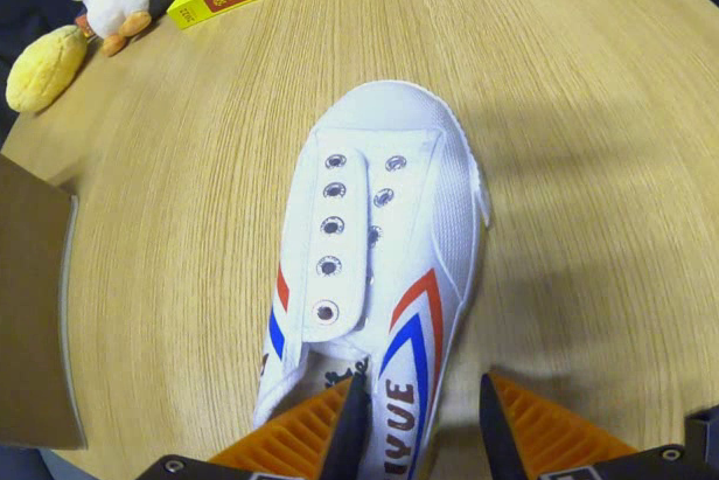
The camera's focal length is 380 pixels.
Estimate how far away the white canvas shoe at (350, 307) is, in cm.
14.1
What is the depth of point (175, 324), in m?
0.196
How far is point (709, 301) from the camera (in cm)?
15.2
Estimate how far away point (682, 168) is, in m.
0.183
